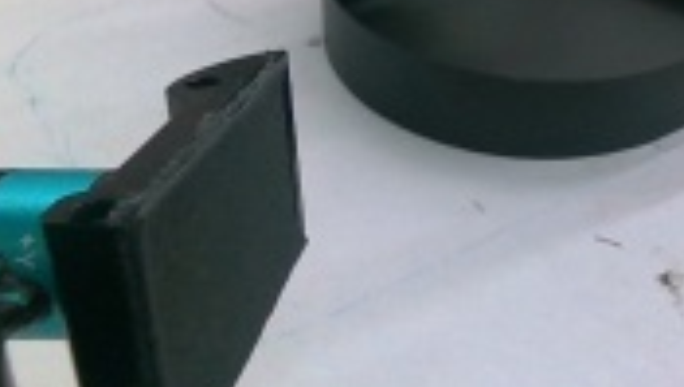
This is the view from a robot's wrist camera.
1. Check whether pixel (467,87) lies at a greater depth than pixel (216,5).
No
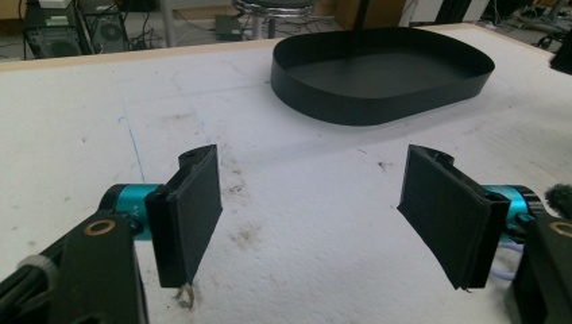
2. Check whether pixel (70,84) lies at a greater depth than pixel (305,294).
Yes
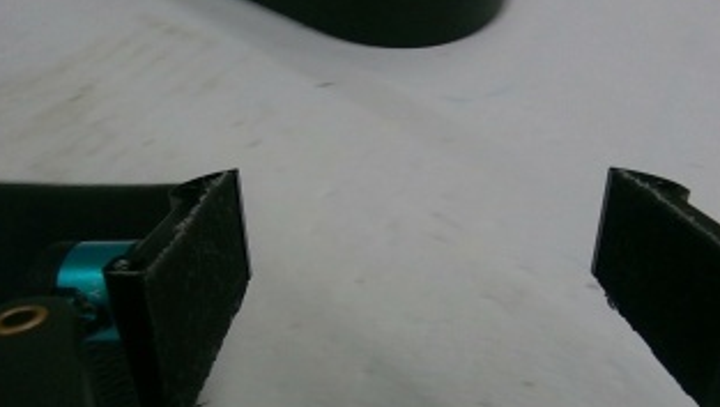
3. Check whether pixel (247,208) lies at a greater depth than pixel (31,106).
No
